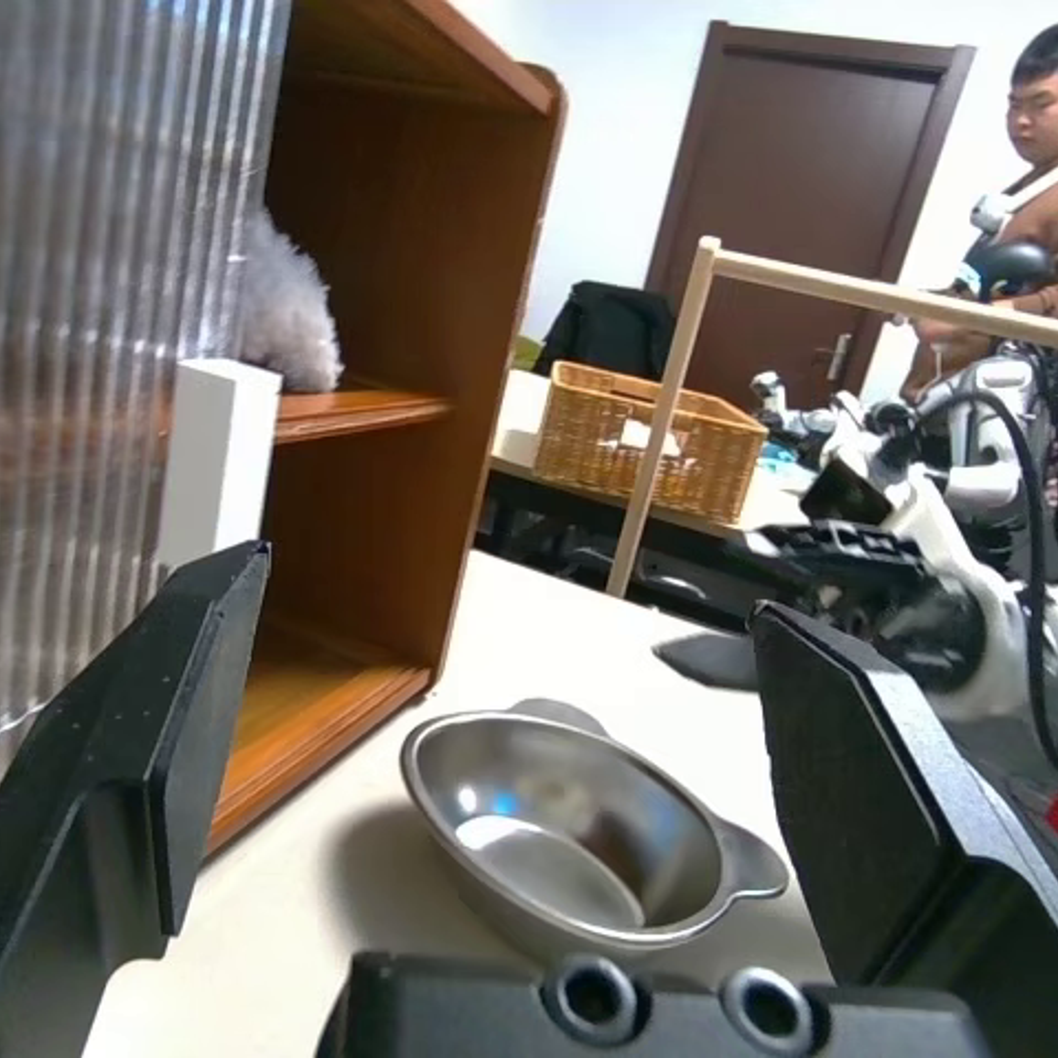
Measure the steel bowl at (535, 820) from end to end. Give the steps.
Physical size ≈ 13.9 cm
Endpoints: (413, 735), (698, 934)
Size in the image = √((698 − 413)² + (934 − 735)²) = 348 px
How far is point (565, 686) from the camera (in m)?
0.56
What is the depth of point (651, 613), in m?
0.72
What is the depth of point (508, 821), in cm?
40.1
